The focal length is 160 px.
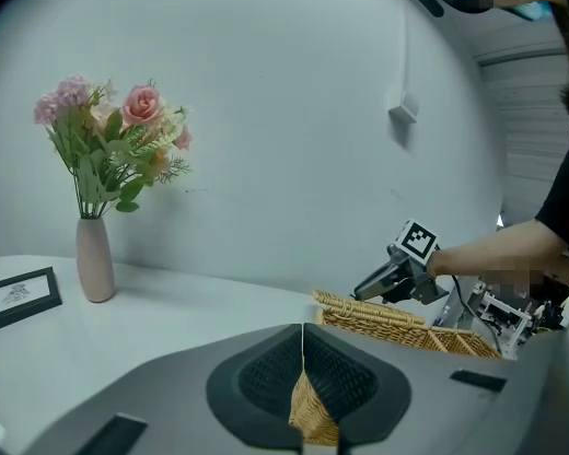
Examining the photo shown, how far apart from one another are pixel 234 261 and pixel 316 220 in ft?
0.718

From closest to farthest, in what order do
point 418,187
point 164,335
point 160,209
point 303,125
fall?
point 164,335 < point 160,209 < point 303,125 < point 418,187

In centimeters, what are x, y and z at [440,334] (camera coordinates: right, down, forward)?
(23.9, 16.1, 15.9)

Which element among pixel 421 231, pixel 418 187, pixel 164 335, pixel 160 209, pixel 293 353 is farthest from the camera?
pixel 418 187

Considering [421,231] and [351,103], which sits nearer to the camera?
[421,231]

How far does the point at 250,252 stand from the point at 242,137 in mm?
249

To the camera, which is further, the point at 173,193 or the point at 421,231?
the point at 173,193

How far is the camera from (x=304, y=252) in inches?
16.10

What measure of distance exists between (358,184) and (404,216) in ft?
0.753

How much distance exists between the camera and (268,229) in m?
0.376

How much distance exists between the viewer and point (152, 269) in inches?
12.51

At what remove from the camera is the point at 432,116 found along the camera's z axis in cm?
43.3

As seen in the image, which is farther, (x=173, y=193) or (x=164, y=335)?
(x=173, y=193)

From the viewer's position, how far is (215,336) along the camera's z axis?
0.208 meters

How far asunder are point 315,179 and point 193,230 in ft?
0.967

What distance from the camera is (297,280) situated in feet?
1.376

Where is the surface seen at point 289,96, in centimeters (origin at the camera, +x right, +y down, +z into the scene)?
(0.5, -29.5, 32.7)

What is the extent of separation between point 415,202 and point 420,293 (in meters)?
0.383

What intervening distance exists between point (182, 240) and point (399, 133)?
25.91 inches

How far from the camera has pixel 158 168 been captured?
0.221 metres

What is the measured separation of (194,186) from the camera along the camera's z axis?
321 millimetres

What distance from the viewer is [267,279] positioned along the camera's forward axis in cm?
39.7

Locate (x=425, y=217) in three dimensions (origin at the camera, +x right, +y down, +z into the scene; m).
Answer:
(0.537, -0.052, 0.511)
